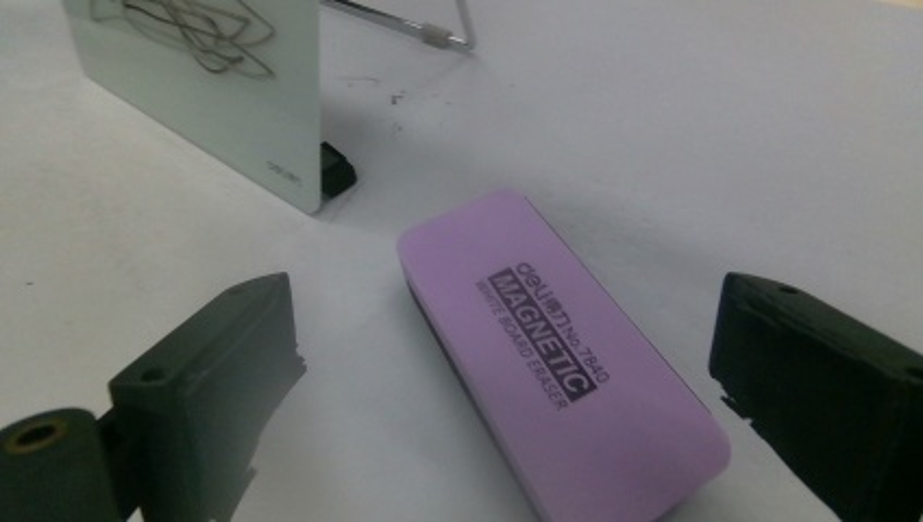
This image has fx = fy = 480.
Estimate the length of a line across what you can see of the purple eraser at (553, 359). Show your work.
Real span ≈ 5.1 cm
Endpoints: (481, 412), (620, 311)
Span in the image = sqrt((620 - 481)^2 + (412 - 311)^2) = 172 px
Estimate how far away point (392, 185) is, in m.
0.217
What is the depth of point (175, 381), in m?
0.060
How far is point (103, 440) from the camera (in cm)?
5.9
